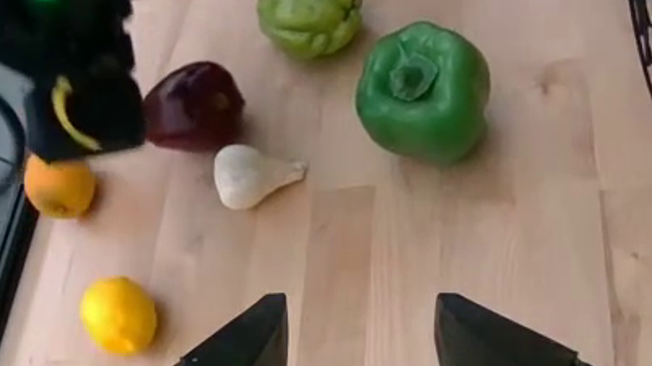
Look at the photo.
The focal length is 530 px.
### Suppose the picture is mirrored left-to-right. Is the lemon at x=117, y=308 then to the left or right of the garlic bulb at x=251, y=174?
Right

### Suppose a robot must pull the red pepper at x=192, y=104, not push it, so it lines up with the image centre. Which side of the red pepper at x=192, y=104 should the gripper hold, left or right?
Right

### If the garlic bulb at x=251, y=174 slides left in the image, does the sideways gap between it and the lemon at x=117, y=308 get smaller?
Yes

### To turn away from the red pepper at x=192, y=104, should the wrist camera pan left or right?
Right

